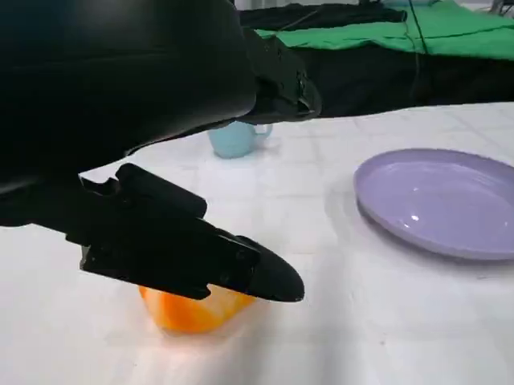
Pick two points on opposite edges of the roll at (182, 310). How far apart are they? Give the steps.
True size ≈ 7.5 cm
Edges: (147, 310), (244, 310)
Size in pixels = 244 - 147 = 97 px
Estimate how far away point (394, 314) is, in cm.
24.4
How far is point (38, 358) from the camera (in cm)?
23.1
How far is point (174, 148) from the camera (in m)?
0.527
